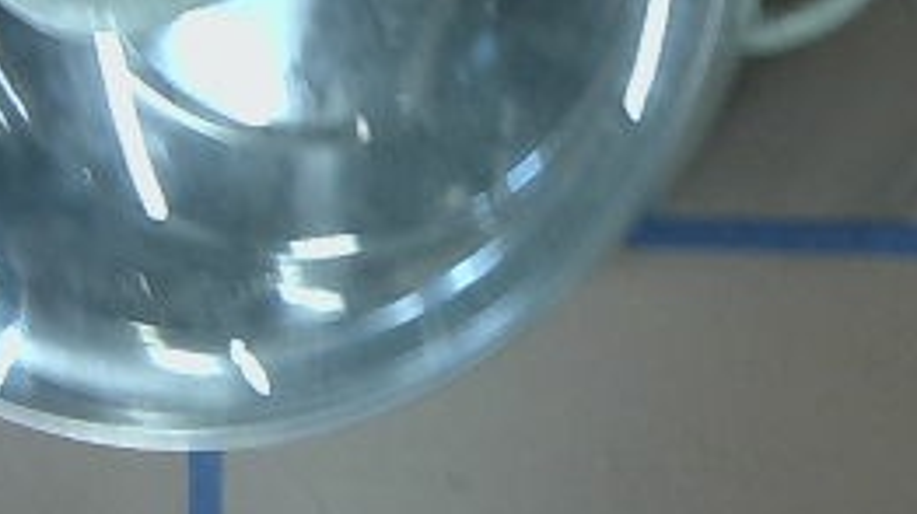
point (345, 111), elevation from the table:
6 centimetres
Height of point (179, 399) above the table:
13 centimetres
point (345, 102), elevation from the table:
6 centimetres
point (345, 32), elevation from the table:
6 centimetres
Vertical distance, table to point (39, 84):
8 centimetres
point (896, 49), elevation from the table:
0 centimetres
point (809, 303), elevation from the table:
0 centimetres
